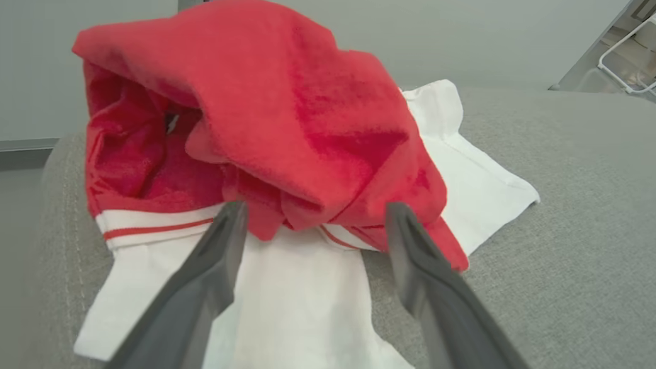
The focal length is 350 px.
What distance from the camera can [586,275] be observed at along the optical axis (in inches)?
9.11

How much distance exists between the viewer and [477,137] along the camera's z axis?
0.31 m

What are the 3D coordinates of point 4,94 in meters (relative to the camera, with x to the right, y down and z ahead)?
(-0.434, -0.121, 0.423)

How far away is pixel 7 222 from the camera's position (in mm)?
466

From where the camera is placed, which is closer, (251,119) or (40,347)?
(251,119)

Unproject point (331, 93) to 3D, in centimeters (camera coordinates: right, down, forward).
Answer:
(0.1, -4.3, 16.4)

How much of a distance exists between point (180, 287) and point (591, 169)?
39.5 centimetres

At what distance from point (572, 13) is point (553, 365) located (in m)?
0.89

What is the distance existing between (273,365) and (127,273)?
70mm

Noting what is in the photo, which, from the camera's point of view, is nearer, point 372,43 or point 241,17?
point 241,17

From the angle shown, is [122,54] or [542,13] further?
[542,13]

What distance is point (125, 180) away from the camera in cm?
15.9

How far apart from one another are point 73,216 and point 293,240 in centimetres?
13.1

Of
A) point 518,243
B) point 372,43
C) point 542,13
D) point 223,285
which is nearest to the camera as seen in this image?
point 223,285

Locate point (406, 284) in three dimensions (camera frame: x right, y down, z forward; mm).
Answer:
(19, 25, 88)

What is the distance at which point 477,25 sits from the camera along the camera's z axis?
0.70 metres

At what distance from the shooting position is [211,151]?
128 mm

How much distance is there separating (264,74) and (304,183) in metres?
0.05

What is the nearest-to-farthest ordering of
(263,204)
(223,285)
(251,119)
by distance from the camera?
(223,285) → (251,119) → (263,204)

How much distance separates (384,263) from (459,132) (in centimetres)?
17.5

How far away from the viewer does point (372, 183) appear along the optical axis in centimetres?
15.7

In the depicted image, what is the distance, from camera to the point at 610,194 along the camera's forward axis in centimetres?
32.2

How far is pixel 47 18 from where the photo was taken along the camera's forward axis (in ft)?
1.26
